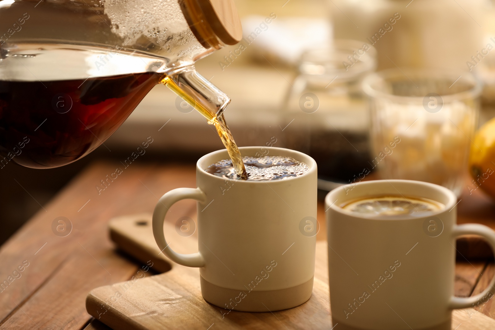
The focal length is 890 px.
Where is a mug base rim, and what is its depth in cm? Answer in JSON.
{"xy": [257, 297], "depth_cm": 61.1}
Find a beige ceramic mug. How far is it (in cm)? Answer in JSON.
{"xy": [249, 234], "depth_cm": 59.9}
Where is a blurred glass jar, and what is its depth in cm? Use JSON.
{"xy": [331, 109], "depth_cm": 86.6}
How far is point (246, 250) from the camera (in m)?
0.601
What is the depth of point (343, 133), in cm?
87.6
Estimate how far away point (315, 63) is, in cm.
87.3
